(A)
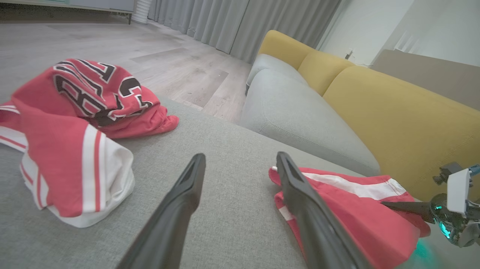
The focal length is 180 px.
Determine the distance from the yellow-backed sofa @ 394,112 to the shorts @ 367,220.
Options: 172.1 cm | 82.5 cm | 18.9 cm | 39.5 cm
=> 82.5 cm
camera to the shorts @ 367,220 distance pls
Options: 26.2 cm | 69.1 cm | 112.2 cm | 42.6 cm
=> 26.2 cm
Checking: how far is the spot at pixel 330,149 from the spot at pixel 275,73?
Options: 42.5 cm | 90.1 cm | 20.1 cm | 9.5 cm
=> 90.1 cm
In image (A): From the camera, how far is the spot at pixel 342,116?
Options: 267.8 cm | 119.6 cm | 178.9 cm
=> 119.6 cm
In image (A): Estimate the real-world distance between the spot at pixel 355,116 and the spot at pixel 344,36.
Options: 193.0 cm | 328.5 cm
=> 193.0 cm
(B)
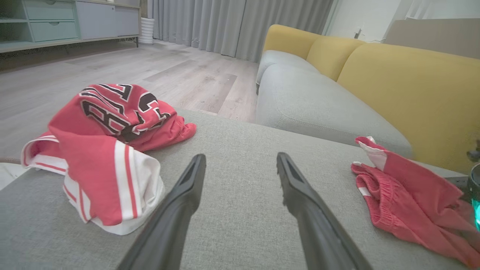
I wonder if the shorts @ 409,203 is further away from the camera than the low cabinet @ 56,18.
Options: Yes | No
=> No
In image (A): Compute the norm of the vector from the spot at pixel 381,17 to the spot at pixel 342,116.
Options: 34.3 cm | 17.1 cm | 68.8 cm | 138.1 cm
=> 138.1 cm
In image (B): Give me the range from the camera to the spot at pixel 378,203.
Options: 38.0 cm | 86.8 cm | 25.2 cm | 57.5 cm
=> 25.2 cm
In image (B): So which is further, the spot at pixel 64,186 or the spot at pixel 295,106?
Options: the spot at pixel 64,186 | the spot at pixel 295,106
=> the spot at pixel 295,106
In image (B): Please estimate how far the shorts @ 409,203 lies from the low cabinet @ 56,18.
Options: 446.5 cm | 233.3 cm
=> 233.3 cm
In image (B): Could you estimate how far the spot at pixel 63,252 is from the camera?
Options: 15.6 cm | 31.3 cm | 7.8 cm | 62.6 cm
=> 15.6 cm
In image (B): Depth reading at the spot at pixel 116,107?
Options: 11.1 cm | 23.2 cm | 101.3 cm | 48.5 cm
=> 23.2 cm
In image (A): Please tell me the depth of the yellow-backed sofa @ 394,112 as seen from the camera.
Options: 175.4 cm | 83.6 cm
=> 83.6 cm
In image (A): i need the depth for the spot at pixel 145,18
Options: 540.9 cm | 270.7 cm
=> 270.7 cm
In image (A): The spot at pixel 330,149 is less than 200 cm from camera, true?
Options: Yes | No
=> Yes
